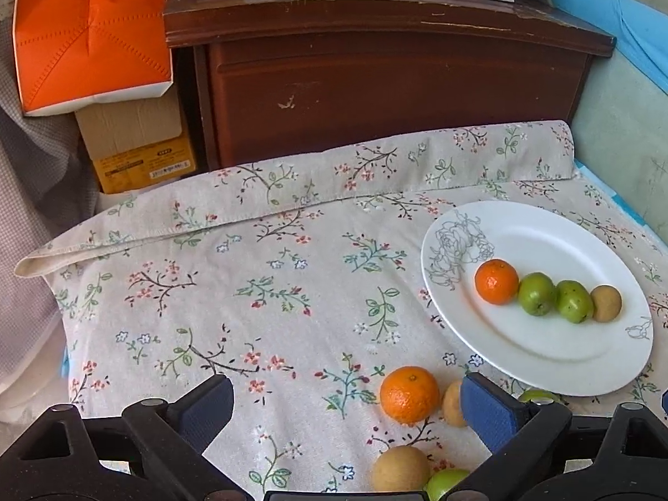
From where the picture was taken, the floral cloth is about 30.0 cm away.
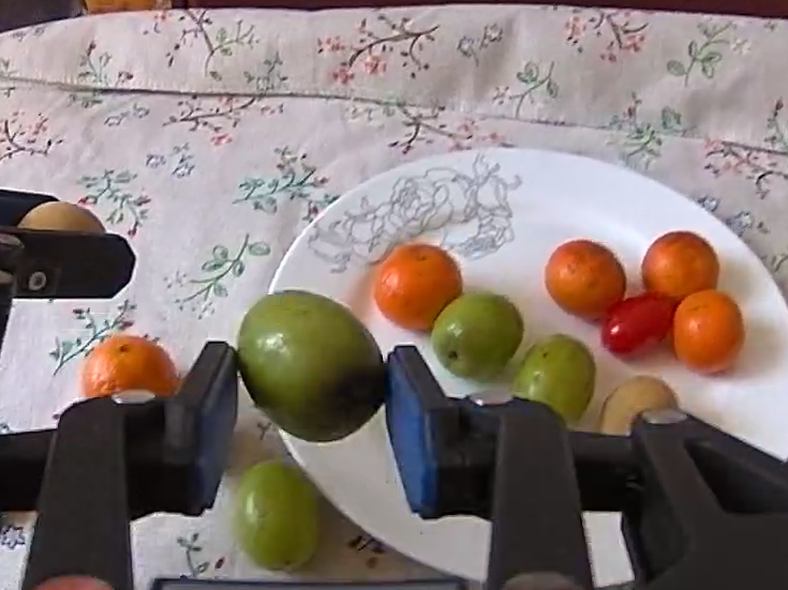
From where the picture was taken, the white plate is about 33.8 cm away.
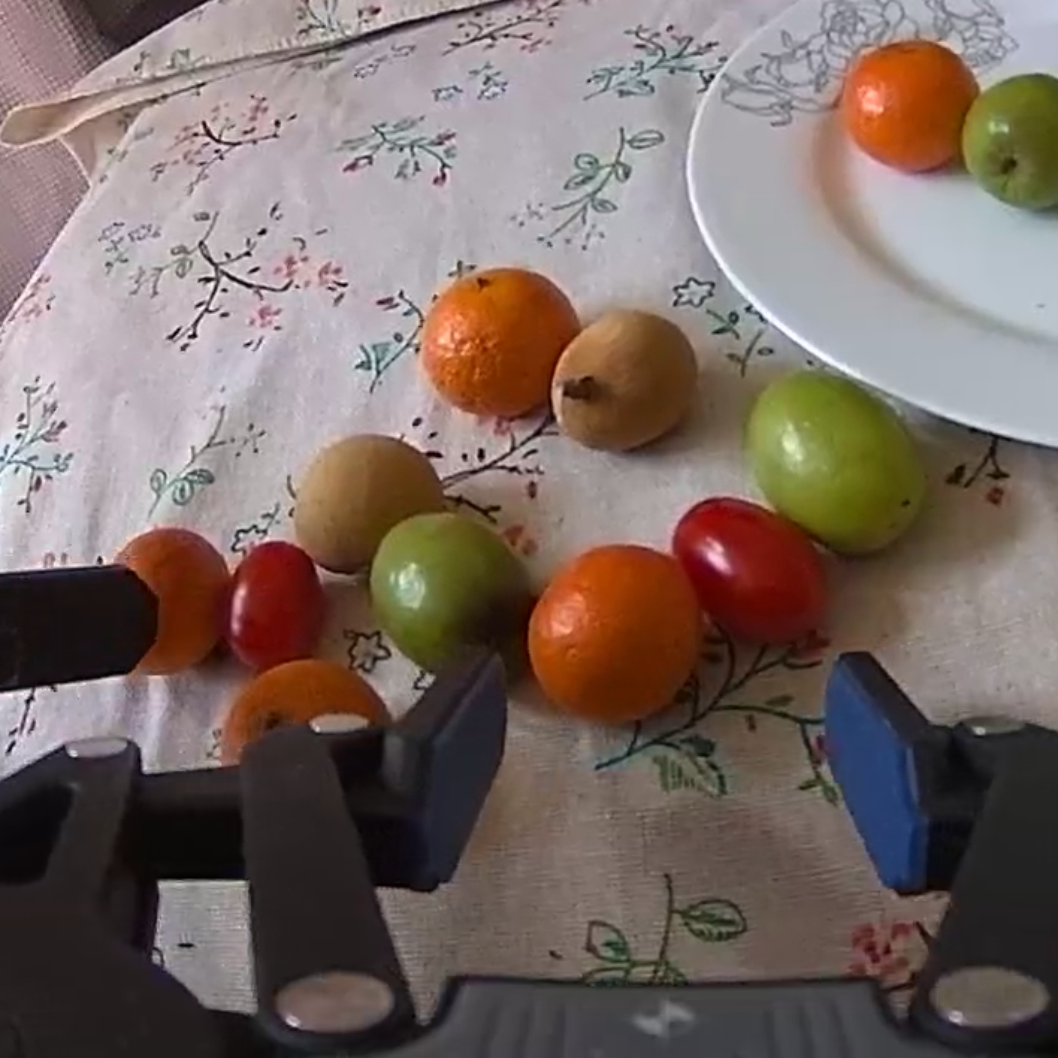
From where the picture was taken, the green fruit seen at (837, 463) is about 18.5 cm away.
